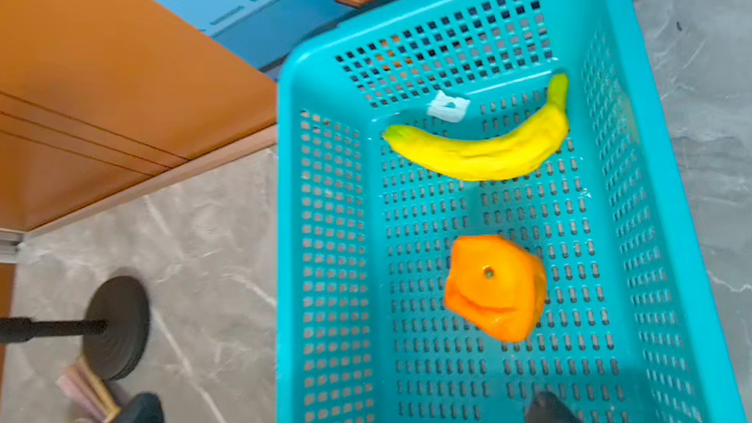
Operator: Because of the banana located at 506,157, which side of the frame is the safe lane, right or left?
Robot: left
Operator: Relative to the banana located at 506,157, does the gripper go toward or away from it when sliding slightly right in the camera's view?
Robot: toward
